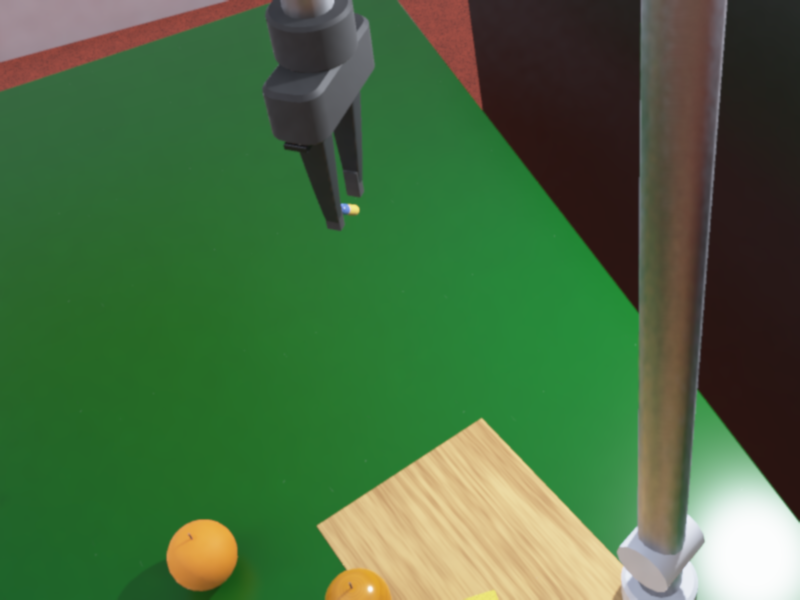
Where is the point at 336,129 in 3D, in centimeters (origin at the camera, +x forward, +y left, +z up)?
(87.2, 5.9, 15.9)

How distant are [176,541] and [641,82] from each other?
0.715m

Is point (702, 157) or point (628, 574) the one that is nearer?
point (702, 157)

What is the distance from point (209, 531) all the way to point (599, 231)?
1088mm

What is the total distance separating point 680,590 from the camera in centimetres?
89.3

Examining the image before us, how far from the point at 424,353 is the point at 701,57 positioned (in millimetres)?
763

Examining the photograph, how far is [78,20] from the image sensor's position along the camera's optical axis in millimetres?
3623

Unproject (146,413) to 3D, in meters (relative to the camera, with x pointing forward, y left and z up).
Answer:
(1.218, 0.330, -0.148)

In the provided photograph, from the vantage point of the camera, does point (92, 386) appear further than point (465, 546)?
Yes

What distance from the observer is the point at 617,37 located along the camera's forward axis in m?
1.440

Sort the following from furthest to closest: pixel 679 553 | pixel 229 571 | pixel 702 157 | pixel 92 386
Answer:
pixel 92 386 > pixel 229 571 > pixel 679 553 > pixel 702 157

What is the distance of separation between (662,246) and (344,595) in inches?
20.55

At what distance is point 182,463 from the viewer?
45.31 inches

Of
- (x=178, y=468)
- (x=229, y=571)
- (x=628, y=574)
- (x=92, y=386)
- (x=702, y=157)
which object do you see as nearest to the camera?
(x=702, y=157)

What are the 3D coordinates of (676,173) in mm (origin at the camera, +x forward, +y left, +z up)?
(531, -157, 72)

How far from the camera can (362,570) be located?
0.946 m

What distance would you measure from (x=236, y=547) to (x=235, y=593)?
0.049m

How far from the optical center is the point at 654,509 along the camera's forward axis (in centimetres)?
78.6

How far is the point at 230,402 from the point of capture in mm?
1206

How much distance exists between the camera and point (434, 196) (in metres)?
1.423

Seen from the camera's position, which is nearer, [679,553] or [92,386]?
[679,553]

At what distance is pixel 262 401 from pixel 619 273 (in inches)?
34.27

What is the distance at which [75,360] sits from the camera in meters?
1.311
